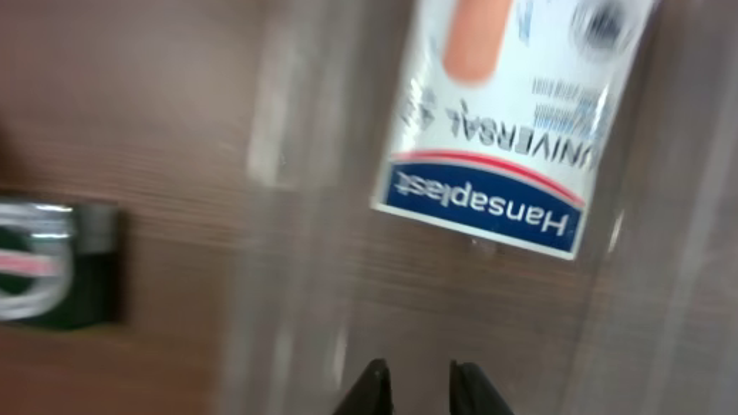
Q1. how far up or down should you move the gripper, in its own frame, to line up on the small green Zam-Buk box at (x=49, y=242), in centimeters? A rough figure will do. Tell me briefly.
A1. Move the gripper 3 cm down.

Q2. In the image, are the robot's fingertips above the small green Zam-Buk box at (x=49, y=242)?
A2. No.

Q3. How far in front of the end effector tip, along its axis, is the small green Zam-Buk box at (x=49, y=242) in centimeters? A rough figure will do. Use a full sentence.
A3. The fingertips would draw level with the small green Zam-Buk box after a forward move of 11 cm.

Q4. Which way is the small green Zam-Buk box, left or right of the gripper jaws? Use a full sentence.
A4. The small green Zam-Buk box is positioned to the gripper's left.

